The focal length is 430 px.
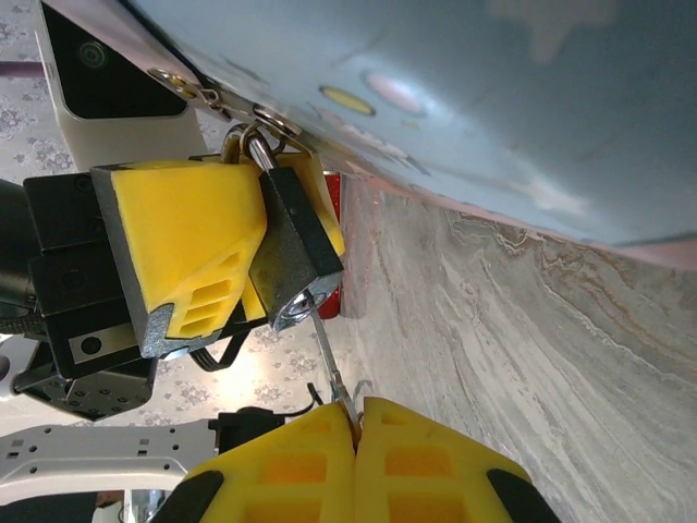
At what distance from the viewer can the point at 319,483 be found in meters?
0.062

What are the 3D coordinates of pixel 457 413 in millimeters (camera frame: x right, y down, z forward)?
(52, 73, 204)

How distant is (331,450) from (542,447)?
0.334 ft

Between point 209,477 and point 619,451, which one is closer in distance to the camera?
point 209,477

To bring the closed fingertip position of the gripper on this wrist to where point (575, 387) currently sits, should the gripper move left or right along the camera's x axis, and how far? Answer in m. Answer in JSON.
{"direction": "right", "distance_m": 0.066}

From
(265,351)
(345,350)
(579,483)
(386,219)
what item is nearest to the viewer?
(579,483)

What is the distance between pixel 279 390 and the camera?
76.4 cm

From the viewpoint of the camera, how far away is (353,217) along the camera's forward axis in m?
0.474

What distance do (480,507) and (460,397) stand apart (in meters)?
0.156

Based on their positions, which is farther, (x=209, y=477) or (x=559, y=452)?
(x=559, y=452)

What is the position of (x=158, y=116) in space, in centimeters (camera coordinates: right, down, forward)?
(-6.5, -4.9, 14.3)

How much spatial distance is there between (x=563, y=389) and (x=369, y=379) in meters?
0.273

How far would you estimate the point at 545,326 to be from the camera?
0.140m

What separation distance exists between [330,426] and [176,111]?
4.76 inches

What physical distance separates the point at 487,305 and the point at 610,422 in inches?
2.80

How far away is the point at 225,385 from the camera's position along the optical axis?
2.429ft

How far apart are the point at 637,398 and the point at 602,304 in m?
0.025

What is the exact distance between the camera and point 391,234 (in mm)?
323

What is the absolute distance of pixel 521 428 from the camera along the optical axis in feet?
0.501

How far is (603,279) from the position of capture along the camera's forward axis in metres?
0.115

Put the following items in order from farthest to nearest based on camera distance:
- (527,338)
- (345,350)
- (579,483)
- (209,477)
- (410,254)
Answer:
(345,350) > (410,254) > (527,338) > (579,483) > (209,477)

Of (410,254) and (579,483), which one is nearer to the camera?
(579,483)

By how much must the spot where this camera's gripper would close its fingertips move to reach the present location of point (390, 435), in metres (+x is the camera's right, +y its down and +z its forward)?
(0.006, -0.005, -0.019)

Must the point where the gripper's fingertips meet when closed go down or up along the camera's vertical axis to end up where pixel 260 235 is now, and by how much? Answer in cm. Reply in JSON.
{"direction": "up", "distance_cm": 4.1}

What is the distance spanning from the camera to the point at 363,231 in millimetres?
428

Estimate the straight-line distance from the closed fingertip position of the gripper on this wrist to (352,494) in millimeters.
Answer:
36

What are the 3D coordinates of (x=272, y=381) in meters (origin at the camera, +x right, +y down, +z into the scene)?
(-0.139, 0.215, 0.757)
